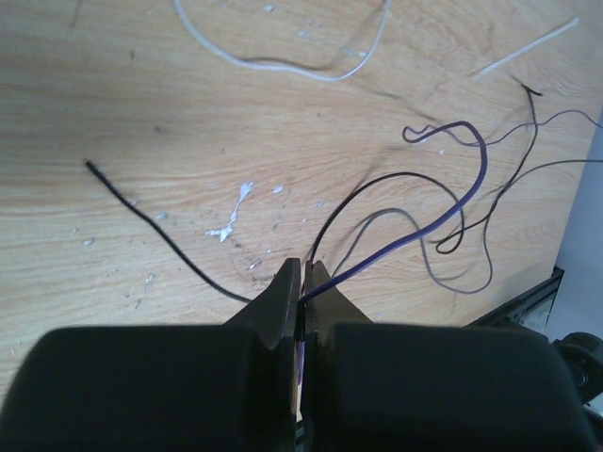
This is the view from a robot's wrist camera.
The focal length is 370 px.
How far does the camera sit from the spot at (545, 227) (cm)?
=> I'd estimate 61.7 cm.
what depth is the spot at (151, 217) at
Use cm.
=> Approximately 18.9 cm.
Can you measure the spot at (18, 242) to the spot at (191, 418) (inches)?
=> 6.6 in
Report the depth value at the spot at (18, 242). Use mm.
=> Somewhere near 155 mm.
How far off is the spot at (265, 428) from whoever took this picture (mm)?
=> The camera is 57 mm from the spot at (265, 428).
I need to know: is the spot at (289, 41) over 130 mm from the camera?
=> Yes.
